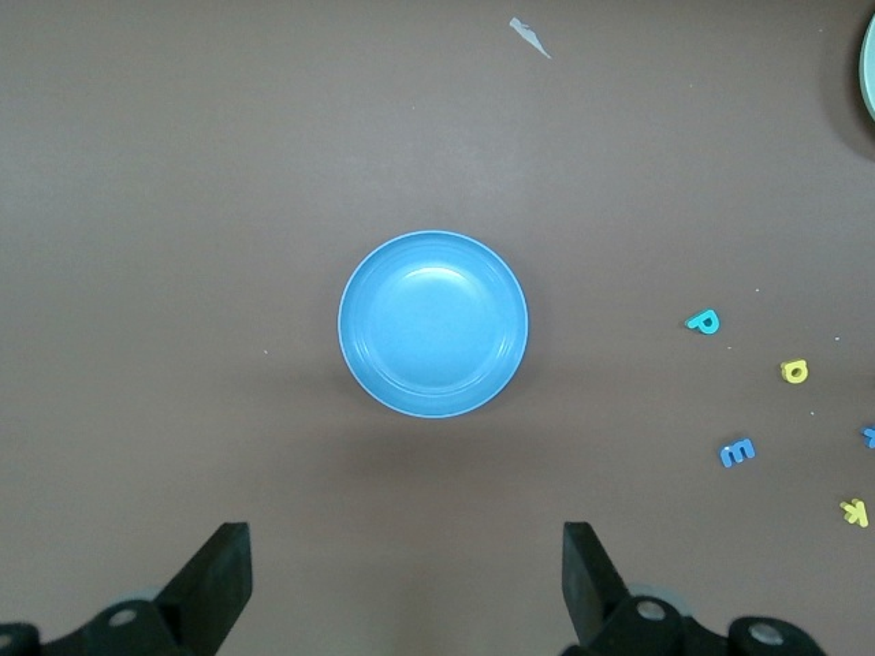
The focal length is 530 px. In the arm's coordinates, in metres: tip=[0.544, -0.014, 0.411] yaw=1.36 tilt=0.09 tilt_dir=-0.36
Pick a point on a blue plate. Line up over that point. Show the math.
Blue plate: at (432, 324)
Where the gripper would land: (437, 324)
Error right in the picture: about -0.005 m
Error up in the picture: about 0.000 m
Picture right, in the arm's axes = (cos(yaw), sin(yaw)) = (cos(1.36), sin(1.36)) = (0.209, 0.978)
Picture up, in the arm's axes = (-sin(yaw), cos(yaw)) = (-0.978, 0.209)
Move = error right * picture right + error up * picture up = -0.005 * (0.209, 0.978) + 0.000 * (-0.978, 0.209) = (-0.001, -0.005) m
Goal = tip + move = (0.544, -0.014) + (-0.001, -0.005) = (0.543, -0.019) m
Length of the move = sqrt((-0.001)^2 + (-0.005)^2) = 0.005 m
Already lined up (within 0.02 m)? 0.005 < 0.02, so yes
